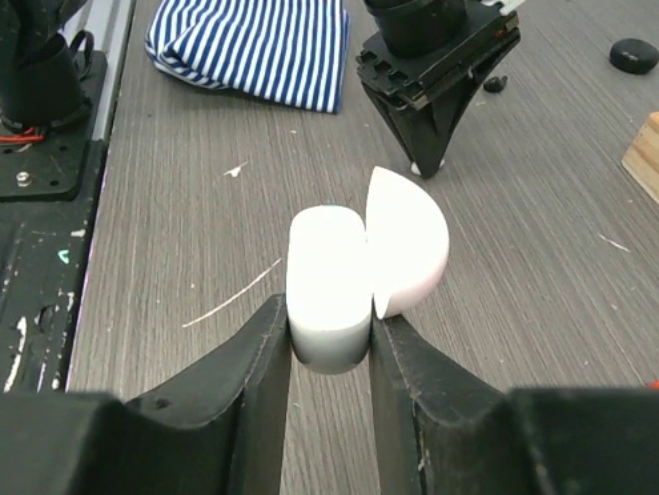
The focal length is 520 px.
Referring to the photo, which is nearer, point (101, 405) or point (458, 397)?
point (101, 405)

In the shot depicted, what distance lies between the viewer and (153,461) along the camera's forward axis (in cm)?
4.8

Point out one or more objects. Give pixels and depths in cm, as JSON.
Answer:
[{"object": "white charging case", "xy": [329, 286], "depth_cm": 12.2}]

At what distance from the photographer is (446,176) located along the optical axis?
16.60 inches

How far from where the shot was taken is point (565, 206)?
0.405m

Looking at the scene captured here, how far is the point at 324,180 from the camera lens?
41.0 centimetres

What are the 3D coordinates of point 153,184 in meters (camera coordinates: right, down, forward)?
(-0.133, -0.048, 0.398)

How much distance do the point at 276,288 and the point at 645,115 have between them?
0.406 m

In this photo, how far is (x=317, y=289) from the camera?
0.401 ft

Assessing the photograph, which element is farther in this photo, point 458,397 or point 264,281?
point 264,281

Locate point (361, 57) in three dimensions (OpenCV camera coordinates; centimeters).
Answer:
(2.2, -13.3, 36.5)

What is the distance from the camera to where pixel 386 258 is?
0.396 feet

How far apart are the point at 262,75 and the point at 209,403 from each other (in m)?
0.435

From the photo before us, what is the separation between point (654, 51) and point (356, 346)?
0.588 metres

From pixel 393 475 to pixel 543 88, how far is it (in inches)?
20.51

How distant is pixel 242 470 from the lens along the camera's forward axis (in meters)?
0.074

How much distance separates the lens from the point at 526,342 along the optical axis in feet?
1.058

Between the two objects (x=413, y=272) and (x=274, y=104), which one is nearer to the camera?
(x=413, y=272)
